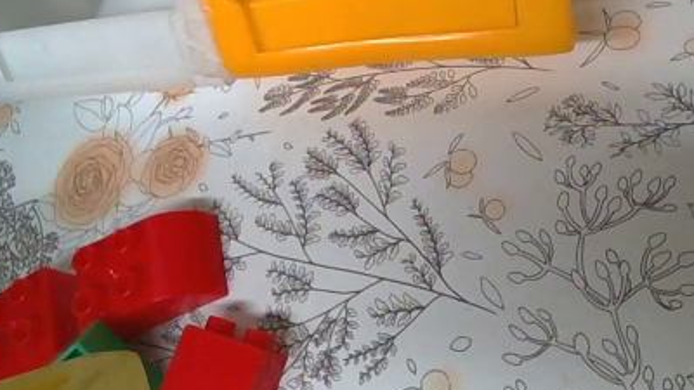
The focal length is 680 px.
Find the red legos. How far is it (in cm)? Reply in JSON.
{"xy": [150, 271], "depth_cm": 22.5}
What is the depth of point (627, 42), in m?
0.219
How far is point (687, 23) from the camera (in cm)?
21.4
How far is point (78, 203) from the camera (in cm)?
27.7
